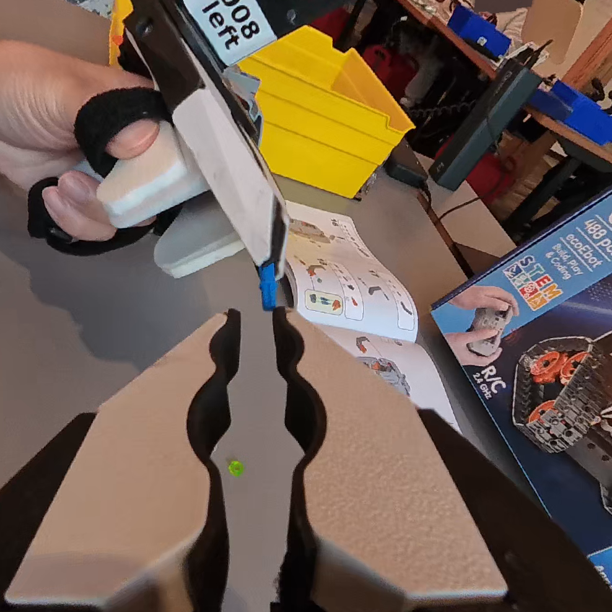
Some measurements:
| the point at 382,67 depth (from camera) | 3.78 meters |
| distance camera to the point at 412,478 | 0.08 meters |
| Euclidean distance the point at 160,397 to the point at 216,46 | 0.23 meters |
| distance camera to the point at 559,362 | 0.37 meters |
| far object the point at 414,248 vs the point at 272,297 | the point at 414,248 |
| the point at 216,46 or the point at 160,397 in front | the point at 160,397 |
| Distance (the point at 272,297, the point at 559,362) | 0.29 meters |
| the point at 382,67 to the point at 412,478 straight line | 4.09 meters |
